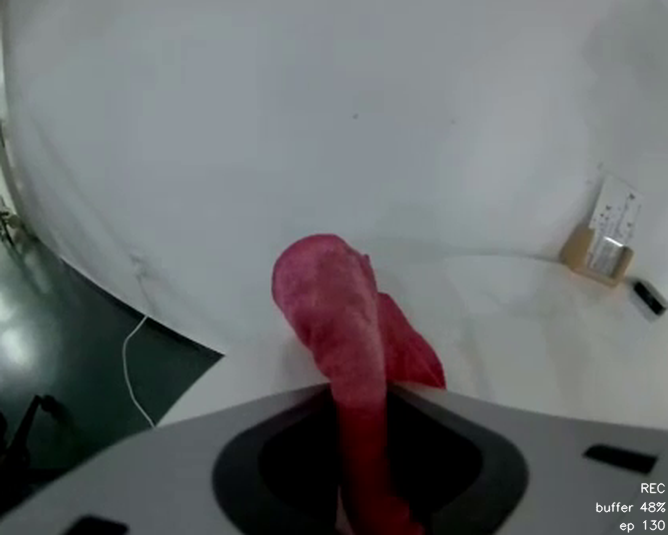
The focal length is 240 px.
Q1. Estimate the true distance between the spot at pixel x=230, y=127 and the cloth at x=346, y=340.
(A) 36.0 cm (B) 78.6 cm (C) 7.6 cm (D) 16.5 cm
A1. (A)

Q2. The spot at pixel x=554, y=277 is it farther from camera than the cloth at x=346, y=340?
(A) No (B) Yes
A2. (B)

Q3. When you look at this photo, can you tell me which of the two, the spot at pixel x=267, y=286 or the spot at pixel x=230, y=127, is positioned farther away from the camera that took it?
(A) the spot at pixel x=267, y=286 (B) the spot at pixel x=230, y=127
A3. (A)

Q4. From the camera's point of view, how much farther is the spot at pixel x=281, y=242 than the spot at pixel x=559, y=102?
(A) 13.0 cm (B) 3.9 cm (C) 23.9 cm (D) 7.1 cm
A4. (C)

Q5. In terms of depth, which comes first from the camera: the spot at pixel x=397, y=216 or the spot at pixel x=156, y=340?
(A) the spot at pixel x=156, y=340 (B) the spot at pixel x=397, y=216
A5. (B)

